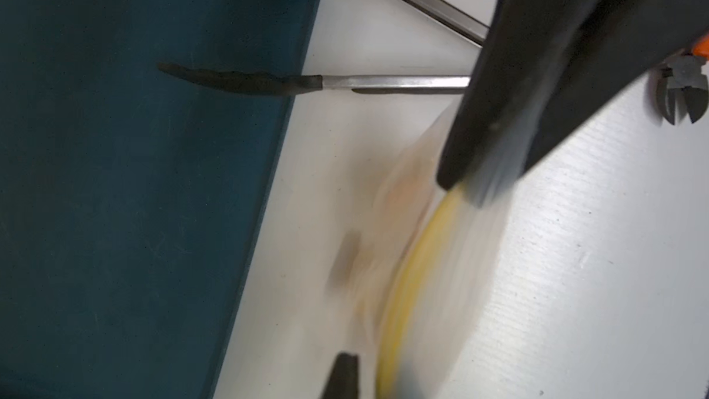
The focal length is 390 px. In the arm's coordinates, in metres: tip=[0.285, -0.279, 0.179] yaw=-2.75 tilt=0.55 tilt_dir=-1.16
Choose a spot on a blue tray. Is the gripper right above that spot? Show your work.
Blue tray: at (52, 186)
Where the gripper would land: (377, 253)
Error right in the image ≈ -0.212 m
Error up in the image ≈ 0.042 m
Image right, in the arm's axes = (cos(yaw), sin(yaw)) = (cos(-2.75), sin(-2.75)) = (-0.924, -0.382)
Image up, in the arm's axes = (-sin(yaw), cos(yaw)) = (0.382, -0.924)
Move = error right · image right + error up · image up = -0.212 · (-0.924, -0.382) + 0.042 · (0.382, -0.924) = (0.212, 0.042) m
Target = tip + move = (0.285, -0.279) + (0.212, 0.042) = (0.497, -0.237) m
Distance to move = √(0.212² + 0.042²) = 0.216 m
Lined up (within 0.02 m)? 0.216 ≥ 0.02, so no
